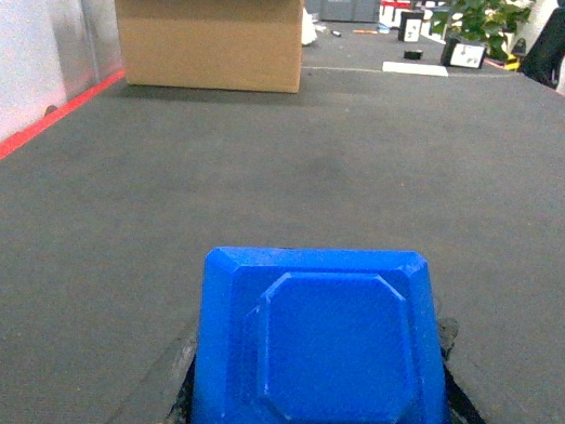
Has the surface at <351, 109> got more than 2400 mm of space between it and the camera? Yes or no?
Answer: No
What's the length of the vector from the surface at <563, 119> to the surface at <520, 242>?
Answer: 700 mm
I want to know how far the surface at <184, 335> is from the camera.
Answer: 79 mm
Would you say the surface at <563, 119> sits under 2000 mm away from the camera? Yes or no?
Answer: Yes
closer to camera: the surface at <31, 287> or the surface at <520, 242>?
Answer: The surface at <31, 287>
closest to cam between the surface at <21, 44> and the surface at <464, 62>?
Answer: The surface at <21, 44>
